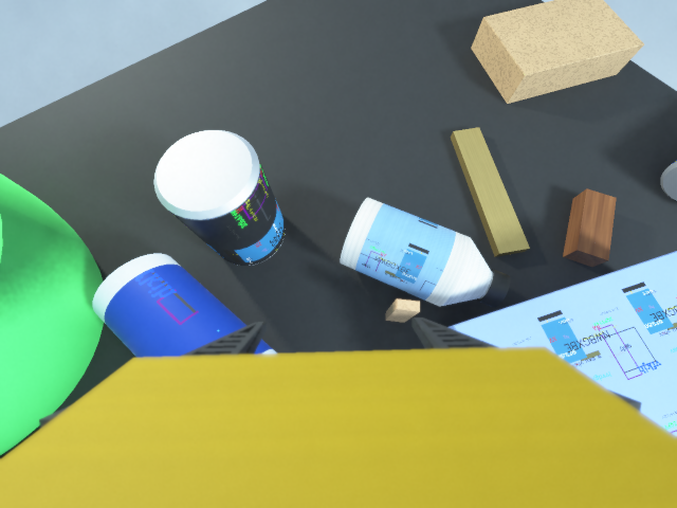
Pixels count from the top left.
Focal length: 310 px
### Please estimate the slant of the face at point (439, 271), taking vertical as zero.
about 60 deg

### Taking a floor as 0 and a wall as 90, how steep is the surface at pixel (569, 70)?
about 90 deg

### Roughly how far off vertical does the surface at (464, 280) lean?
about 46 deg

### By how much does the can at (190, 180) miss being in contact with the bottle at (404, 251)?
about 2.6 inches

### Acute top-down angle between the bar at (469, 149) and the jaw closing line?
about 81 deg

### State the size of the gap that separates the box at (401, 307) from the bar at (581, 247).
about 6.6 inches

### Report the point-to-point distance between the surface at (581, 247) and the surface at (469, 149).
about 5.7 inches

